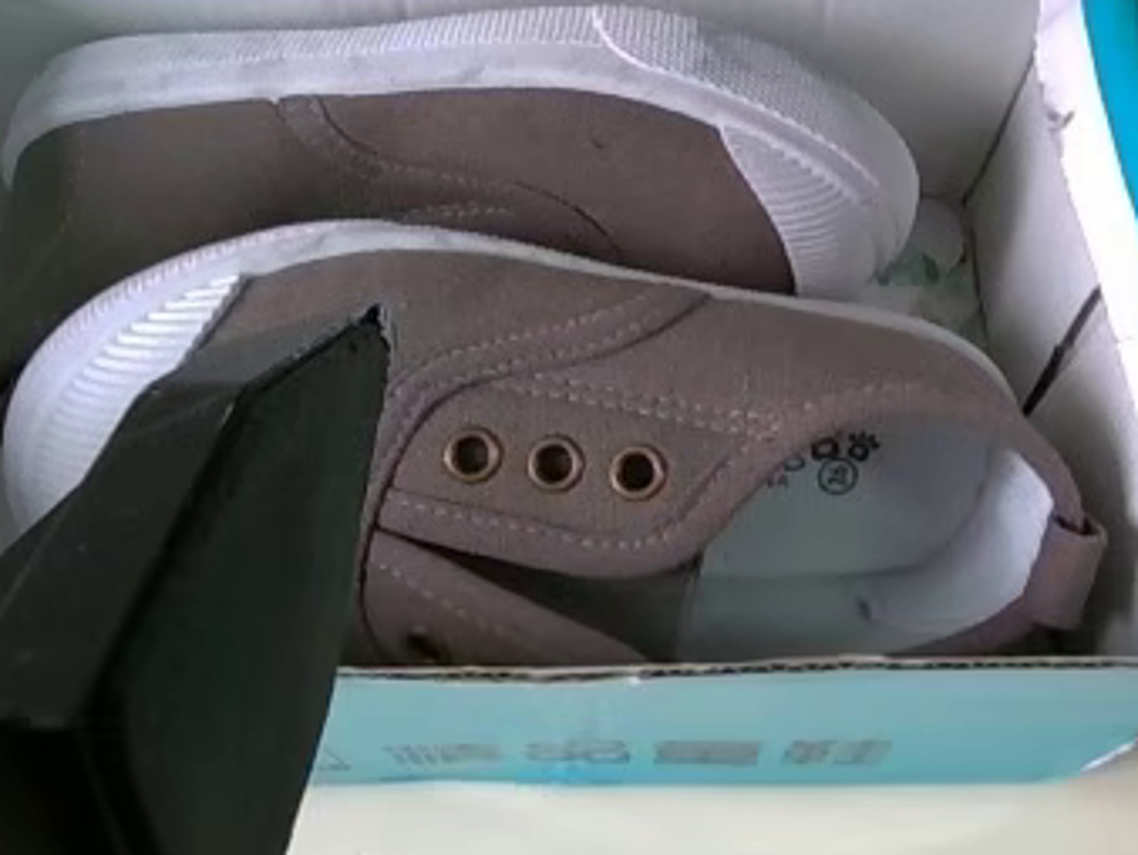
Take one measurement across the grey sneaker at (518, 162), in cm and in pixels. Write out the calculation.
Real span ≈ 12.7 cm
Edges: (0, 233), (877, 113)
Span in pixels = √((877 - 0)² + (233 - 113)²) = 885 px
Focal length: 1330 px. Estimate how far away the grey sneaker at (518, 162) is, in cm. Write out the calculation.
Depth = focal length × real span / span in pixels = 1330 × 12.7 / 885 = 19.1 cm
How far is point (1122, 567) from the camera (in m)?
0.167
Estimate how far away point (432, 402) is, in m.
0.169
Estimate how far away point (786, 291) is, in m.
0.187
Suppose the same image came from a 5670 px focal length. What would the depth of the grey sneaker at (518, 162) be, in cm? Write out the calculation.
Depth = focal length × real span / span in pixels = 5670 × 12.7 / 885 = 81.4 cm
